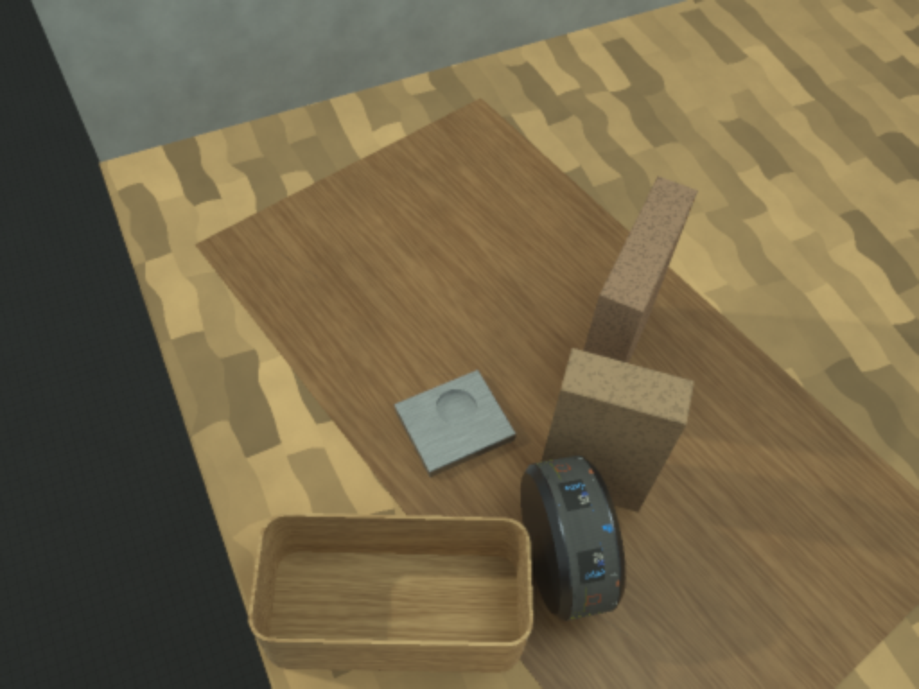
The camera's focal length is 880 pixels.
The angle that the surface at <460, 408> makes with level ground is 0 deg.
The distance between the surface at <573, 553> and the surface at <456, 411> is 15.3cm.
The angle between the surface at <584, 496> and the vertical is 82 deg.
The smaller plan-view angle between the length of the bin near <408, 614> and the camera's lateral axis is 0 deg.
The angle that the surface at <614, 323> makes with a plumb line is 0 deg.
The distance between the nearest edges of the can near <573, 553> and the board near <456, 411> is 4.4cm.
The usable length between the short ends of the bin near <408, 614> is 13.9cm.
